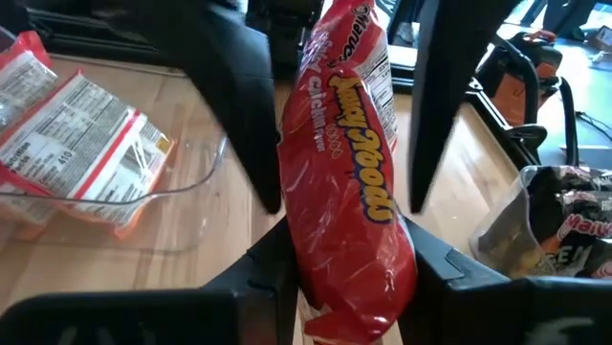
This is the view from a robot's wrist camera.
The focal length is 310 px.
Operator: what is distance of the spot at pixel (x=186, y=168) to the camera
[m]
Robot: 0.353 m
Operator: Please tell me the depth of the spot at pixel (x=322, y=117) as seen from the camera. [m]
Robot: 0.089 m
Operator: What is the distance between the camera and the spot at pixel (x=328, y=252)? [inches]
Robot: 2.9 in
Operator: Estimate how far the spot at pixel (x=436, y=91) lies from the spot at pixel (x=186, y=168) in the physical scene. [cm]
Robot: 31.8 cm
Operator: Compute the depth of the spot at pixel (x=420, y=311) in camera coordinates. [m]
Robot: 0.073 m
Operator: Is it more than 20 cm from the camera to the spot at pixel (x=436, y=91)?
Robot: no
